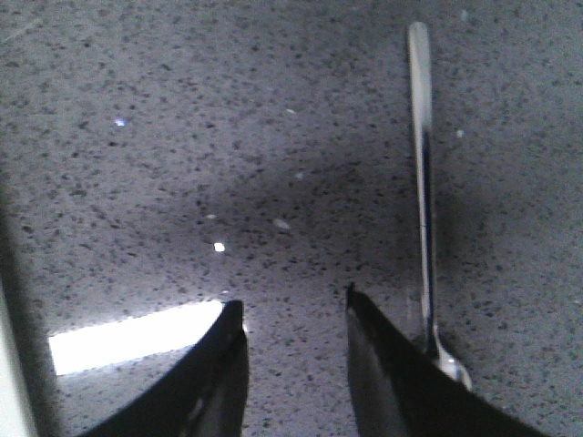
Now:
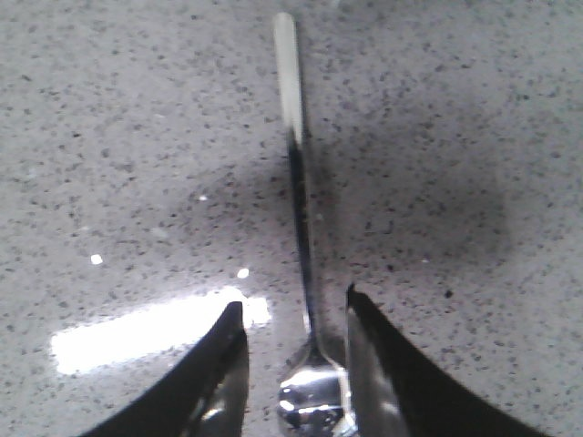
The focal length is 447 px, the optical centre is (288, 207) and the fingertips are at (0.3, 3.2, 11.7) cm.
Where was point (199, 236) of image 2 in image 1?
[319, 229]
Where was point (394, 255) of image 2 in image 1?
[504, 256]
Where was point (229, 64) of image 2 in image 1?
[361, 66]
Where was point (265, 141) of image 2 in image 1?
[389, 141]
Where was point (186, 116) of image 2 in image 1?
[316, 113]
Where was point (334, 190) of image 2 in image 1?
[451, 191]
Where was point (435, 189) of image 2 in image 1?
[546, 195]
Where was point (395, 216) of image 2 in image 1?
[508, 218]
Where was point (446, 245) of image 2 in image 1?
[551, 248]
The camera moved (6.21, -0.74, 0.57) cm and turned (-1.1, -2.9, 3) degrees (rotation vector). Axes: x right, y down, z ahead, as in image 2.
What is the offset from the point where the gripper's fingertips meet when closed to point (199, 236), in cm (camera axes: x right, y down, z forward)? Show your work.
Match in image 1: (319, 229)
Lens distortion: small
Corrected for the turn = (319, 229) rotated by (1.1, 2.9, -3) degrees = (343, 218)
Disparity in x = 343 - 199 = 144 px
Pixels from centre = 343 - 288 = 55 px
Depth = (focal length * move right - pixels from centre * move ahead) / disparity = (447 * 6.21 - 55 * 0.57) / 144 = (2775.87 - 31.35) / 144 = 2744.52 / 144 = 19.1 cm
Right of the camera = (x - centre x) * depth / focal length = (199 - 288) * 19.1 / 447 = -3.8 cm
Down from the camera = (y - centre y) * depth / focal length = (236 - 207) * 19.1 / 447 = 1.2 cm
From the fingertips = (right, down, depth) - fingertips = (-3.8, 1.2, 19.1) - (0.3, 3.2, 11.7) = (-4.1, -2.0, 7.4) cm
Is that point where the fingertips would close? no
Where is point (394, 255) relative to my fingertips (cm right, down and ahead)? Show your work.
Match in image 1: (504, 256)
Lens distortion: small
Corrected for the turn = (504, 256) rotated by (1.1, 2.9, -3) degrees = (534, 236)
Disparity in x = 534 - 394 = 140 px
Pixels from centre = 534 - 288 = 246 px
Depth = (focal length * move right - pixels from centre * move ahead) / disparity = (447 * 6.21 - 246 * 0.57) / 140 = (2775.87 - 140.22) / 140 = 2635.65 / 140 = 18.8 cm
Right of the camera = (x - centre x) * depth / focal length = (394 - 288) * 18.8 / 447 = 4.5 cm
Down from the camera = (y - centre y) * depth / focal length = (255 - 207) * 18.8 / 447 = 2.0 cm
From the fingertips = (right, down, depth) - fingertips = (4.5, 2.0, 18.8) - (0.3, 3.2, 11.7) = (4.2, -1.2, 7.1) cm
Is that point where the fingertips would close? no
